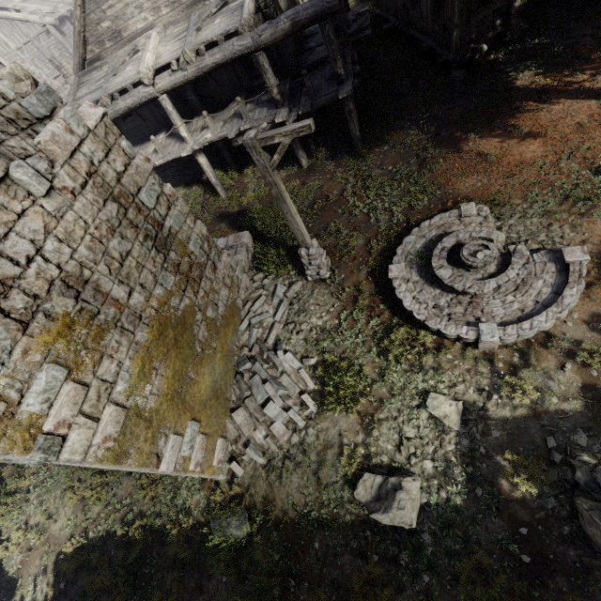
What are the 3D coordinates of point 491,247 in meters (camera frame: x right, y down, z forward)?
(4.51, -1.25, 7.09)

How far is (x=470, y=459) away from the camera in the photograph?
609 centimetres

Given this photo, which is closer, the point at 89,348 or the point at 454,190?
the point at 89,348

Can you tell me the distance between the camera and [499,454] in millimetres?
5945

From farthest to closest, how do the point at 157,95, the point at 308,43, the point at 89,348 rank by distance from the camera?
1. the point at 308,43
2. the point at 157,95
3. the point at 89,348

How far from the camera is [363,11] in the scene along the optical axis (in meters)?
13.7

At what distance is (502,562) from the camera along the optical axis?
5199 millimetres

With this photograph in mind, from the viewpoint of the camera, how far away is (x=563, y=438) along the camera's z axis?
5.68 meters

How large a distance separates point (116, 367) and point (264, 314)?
473 cm

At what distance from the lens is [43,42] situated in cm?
2827

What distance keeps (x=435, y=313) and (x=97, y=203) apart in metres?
7.62

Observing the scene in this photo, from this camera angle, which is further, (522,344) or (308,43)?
(308,43)

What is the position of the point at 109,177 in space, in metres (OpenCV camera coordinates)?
(-3.74, -2.42, 5.89)

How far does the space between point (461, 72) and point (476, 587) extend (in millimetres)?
15868

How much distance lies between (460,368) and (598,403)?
2.37 meters

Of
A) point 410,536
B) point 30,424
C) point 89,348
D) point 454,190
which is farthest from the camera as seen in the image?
point 454,190

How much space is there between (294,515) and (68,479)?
8.26 meters

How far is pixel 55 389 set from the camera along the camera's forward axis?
14.8 feet

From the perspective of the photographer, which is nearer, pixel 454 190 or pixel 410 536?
pixel 410 536

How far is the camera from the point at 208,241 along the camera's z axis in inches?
340

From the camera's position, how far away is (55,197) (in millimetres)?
4918

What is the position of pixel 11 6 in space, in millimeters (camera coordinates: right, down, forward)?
(-26591, -27110, 27672)

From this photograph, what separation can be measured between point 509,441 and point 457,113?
11.1 meters
